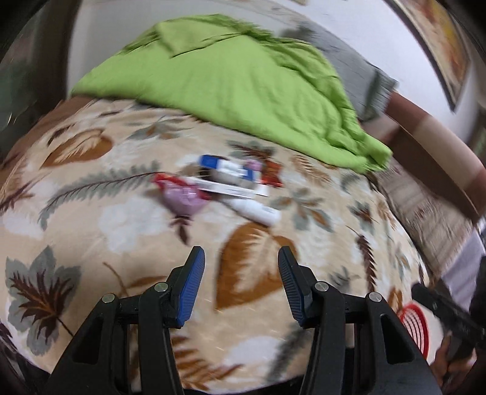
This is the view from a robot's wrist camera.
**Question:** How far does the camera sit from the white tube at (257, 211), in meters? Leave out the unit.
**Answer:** 0.292

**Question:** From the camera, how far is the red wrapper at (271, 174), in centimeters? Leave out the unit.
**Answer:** 38.4

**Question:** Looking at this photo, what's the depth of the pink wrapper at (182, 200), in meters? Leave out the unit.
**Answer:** 0.229

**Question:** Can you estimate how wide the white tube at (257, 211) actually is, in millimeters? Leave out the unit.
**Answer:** 32

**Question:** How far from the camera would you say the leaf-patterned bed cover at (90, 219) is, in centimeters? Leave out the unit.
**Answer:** 18.6

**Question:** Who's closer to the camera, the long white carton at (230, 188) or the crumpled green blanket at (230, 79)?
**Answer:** long white carton

